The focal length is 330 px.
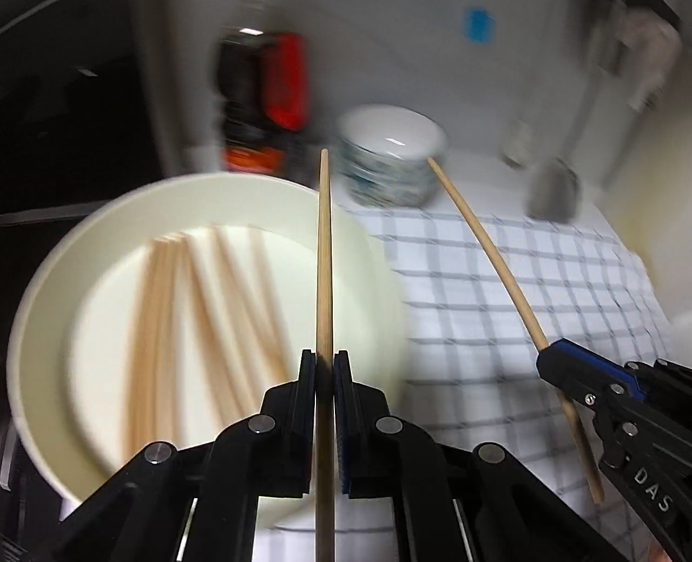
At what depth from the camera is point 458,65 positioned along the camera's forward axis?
0.341m

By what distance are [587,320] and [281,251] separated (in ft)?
1.200

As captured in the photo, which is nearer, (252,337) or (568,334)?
(252,337)

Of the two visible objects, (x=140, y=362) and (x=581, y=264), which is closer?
(x=140, y=362)

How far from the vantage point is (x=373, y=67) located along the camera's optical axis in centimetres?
34.7

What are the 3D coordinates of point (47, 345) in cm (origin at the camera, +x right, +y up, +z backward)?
(-24.1, -5.5, -18.5)

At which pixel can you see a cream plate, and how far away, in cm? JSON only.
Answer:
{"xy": [48, 293], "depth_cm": 19.4}

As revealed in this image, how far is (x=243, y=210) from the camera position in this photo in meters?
0.306

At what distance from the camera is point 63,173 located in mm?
308

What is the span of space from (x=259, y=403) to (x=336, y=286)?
0.394ft

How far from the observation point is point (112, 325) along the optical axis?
0.235 m

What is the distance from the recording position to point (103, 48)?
206 millimetres

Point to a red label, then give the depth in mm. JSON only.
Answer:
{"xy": [265, 83], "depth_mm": 271}

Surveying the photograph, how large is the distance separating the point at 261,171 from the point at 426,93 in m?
0.239

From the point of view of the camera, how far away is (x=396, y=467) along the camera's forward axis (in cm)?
7.0

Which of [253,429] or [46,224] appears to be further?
[46,224]

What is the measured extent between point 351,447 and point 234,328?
0.197 metres

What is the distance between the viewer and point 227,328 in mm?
250

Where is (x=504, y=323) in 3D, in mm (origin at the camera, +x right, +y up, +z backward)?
(164, -43, -314)
